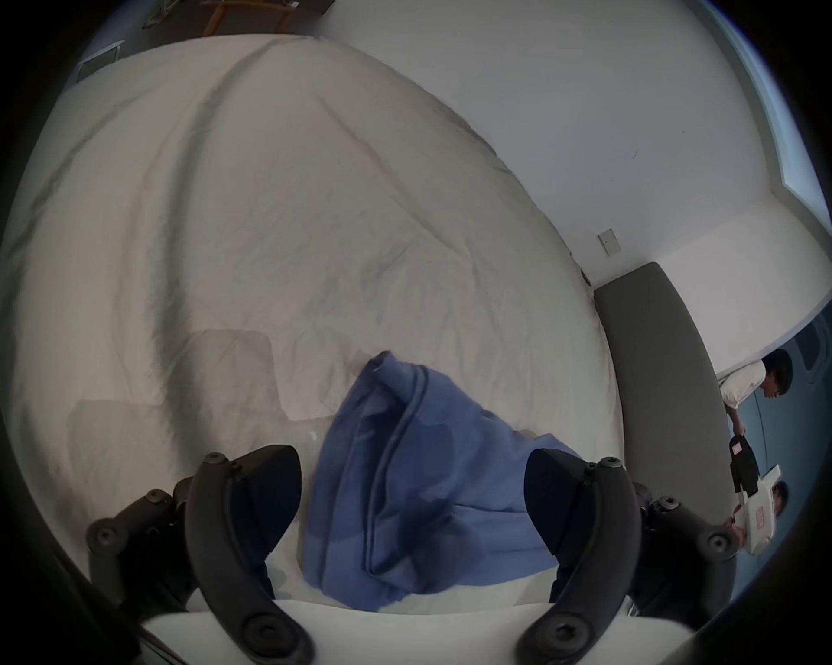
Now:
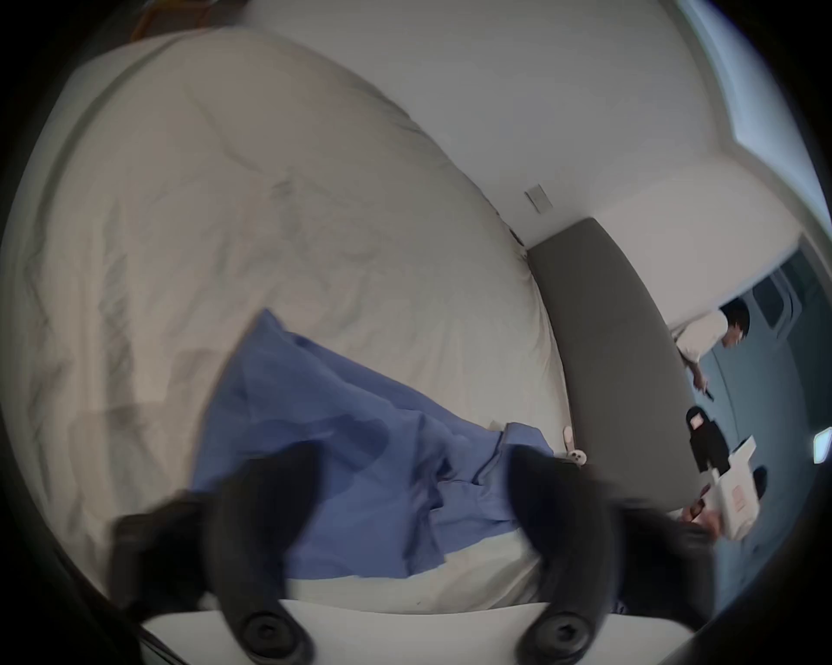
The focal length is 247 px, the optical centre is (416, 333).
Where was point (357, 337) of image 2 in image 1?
[530, 409]
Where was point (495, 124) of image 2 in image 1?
[573, 167]
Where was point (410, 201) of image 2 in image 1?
[529, 265]
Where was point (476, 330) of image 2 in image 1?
[576, 387]
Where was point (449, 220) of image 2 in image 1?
[550, 277]
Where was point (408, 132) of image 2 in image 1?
[501, 175]
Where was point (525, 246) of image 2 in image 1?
[593, 286]
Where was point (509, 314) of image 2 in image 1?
[591, 364]
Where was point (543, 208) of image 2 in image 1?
[612, 251]
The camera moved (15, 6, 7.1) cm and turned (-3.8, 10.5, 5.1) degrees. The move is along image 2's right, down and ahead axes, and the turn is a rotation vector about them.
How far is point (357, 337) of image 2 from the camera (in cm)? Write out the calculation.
Match in image 1: (530, 409)
Lens distortion: too large to triangulate
Estimated depth ≈ 23.2 cm
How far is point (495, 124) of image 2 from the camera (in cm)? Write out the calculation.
Match in image 1: (573, 167)
Lens distortion: too large to triangulate
Estimated depth ≈ 85.6 cm
